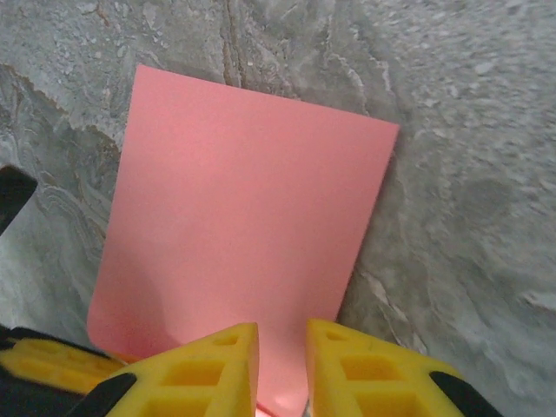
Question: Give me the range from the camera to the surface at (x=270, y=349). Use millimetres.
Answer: about 112 mm

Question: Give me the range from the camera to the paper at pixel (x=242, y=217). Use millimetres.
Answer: about 116 mm

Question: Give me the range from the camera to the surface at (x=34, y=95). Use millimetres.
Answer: about 178 mm

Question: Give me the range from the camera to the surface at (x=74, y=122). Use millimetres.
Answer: about 162 mm

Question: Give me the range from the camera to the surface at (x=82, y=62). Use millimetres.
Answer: about 157 mm

